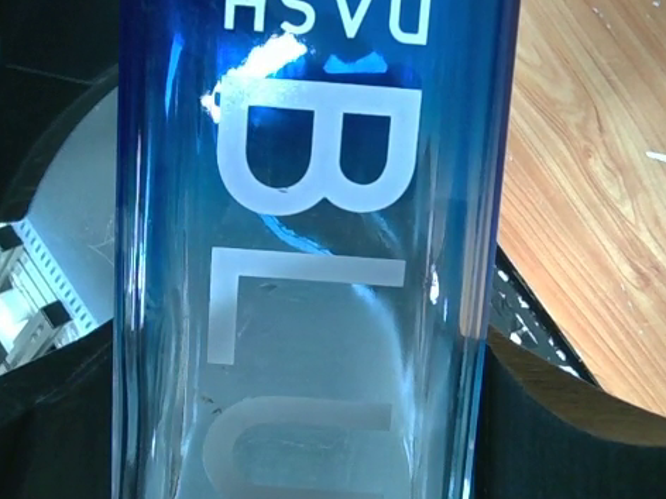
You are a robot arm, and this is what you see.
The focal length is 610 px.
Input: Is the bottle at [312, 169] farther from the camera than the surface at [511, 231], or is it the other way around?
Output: surface at [511, 231]
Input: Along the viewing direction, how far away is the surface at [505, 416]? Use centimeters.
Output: 8.6
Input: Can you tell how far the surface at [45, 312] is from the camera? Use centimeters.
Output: 70.8
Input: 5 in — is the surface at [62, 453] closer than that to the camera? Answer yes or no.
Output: yes
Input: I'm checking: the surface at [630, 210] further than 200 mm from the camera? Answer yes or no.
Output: yes
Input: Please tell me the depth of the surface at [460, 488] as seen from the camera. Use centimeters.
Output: 9.4
